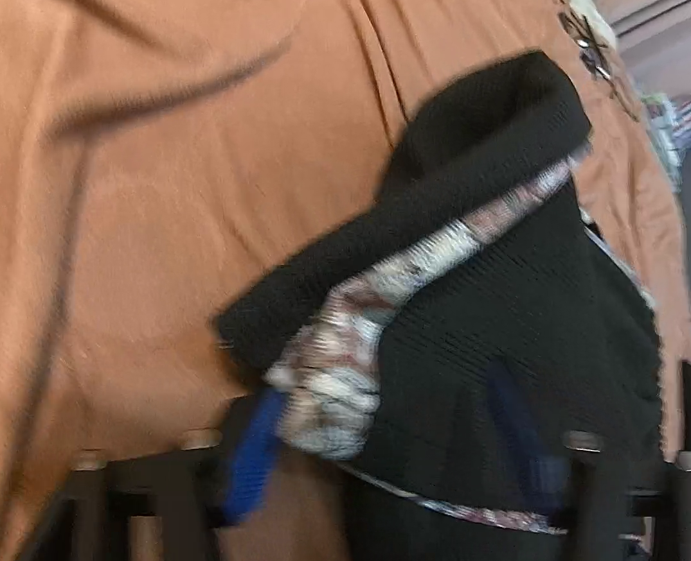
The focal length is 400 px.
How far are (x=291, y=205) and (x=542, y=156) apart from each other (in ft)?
0.283

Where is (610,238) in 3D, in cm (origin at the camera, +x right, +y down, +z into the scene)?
(25.9, -3.9, 32.8)

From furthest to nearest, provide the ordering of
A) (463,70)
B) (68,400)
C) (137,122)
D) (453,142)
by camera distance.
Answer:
1. (463,70)
2. (453,142)
3. (137,122)
4. (68,400)

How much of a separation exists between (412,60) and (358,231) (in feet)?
0.477

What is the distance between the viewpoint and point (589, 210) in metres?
0.309

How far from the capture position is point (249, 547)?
0.328ft

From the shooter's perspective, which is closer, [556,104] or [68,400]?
[68,400]

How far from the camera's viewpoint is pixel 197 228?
11.6 cm

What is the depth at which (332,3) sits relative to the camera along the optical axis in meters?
0.175

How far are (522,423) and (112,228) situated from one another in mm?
117

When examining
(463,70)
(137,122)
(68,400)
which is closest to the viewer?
(68,400)

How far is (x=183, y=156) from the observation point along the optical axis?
11.7 cm

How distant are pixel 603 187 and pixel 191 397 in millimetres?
424

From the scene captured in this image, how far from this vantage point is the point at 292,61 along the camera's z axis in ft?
0.497

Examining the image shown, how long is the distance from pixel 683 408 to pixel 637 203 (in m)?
0.320

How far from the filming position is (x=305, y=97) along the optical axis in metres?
0.152

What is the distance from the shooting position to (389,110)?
178 mm

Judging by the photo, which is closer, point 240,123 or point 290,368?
point 290,368

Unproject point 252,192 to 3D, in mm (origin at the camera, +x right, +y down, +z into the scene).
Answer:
(-31, -29, 130)

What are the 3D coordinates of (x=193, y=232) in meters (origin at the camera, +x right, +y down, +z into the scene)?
(-0.047, -0.014, 0.115)

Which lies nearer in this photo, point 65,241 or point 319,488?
point 65,241

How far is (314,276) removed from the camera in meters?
0.110

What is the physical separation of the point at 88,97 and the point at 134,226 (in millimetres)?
48
